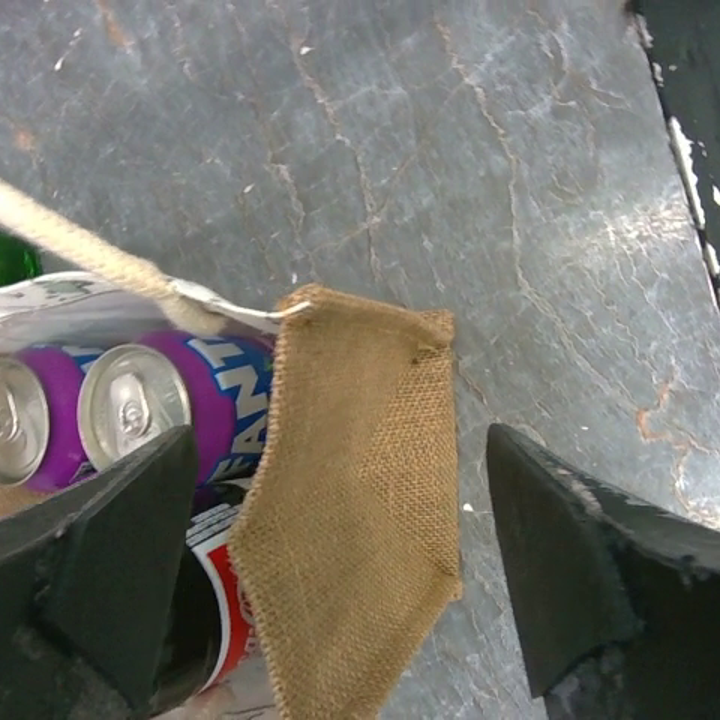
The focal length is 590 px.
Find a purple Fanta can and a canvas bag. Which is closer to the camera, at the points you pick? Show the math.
Purple Fanta can: at (17, 411), depth ≈ 24.2 cm
Canvas bag: at (344, 546), depth ≈ 19.5 cm
Depths: 19.5 < 24.2
Closer to the camera: canvas bag
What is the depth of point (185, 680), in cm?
15.8
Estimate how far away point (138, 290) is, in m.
0.160
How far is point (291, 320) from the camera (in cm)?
15.0
